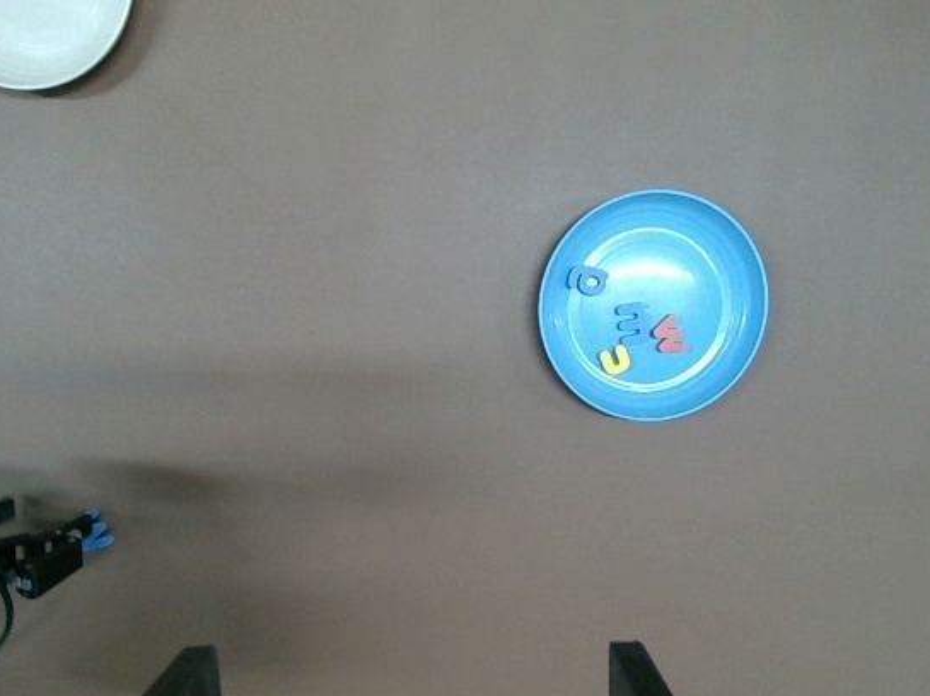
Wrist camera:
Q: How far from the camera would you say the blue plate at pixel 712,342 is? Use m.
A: Close to 0.583 m.
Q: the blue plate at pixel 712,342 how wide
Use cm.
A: Approximately 19.8 cm.
